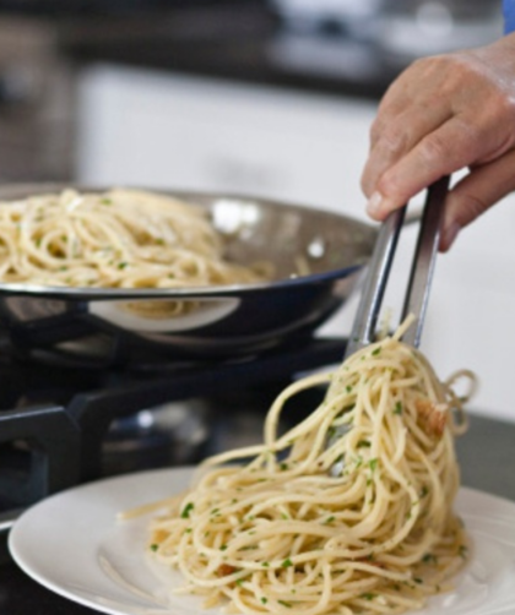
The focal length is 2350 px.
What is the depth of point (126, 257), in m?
1.570
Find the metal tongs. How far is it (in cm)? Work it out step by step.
Pixel: (383, 275)
Endpoints: (331, 473), (444, 177)
Size in the image = √((444 − 331)² + (473 − 177)²) = 317 px
True size ≈ 19.0 cm
Depth = focal length × true size / size in the image = 2350 × 19.0 / 317 = 140.9 cm
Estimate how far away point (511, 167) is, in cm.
148.1
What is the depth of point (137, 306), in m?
1.441
